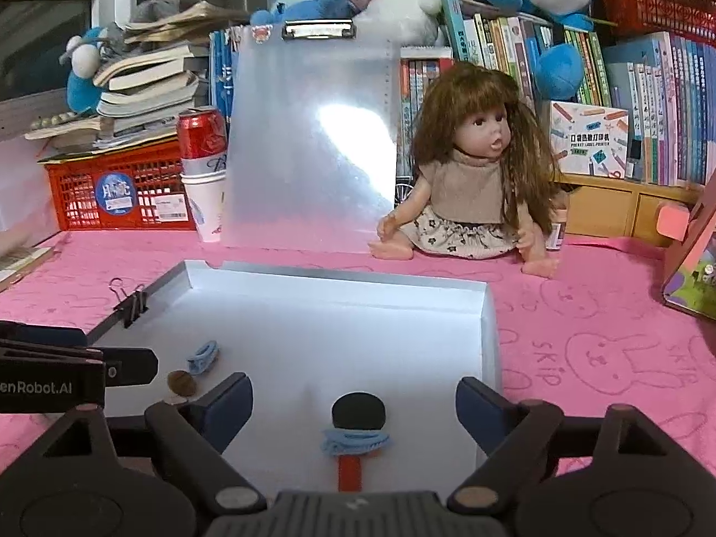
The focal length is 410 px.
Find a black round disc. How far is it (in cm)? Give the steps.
Pixel: (355, 411)
Edges: (332, 411), (385, 411)
Apparent size = 385 − 332 = 53 px
Real size ≈ 3.3 cm
Distance = focal length × real size / apparent size = 410 × 3.3 / 53 = 25.5 cm
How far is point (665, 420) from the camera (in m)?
0.219
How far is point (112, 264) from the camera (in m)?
0.498
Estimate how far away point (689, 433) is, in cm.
20.2
